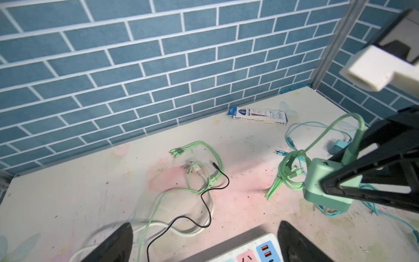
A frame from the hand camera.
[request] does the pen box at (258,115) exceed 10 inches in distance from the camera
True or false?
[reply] True
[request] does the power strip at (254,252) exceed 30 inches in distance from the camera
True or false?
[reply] False
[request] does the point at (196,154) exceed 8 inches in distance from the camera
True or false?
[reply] True
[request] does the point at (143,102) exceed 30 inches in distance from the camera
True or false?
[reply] False
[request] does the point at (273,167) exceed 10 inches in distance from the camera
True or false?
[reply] True
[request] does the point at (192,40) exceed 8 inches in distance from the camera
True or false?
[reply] True
